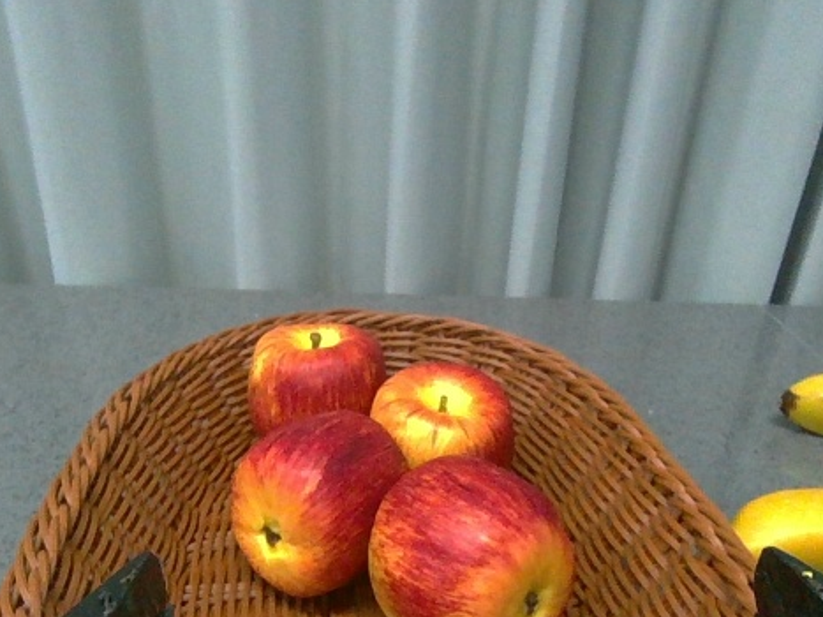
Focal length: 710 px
* **the red apple near (314, 367) left or right of hand:** left
* **end effector approach distance the red apple near (314, 367):** 213 mm
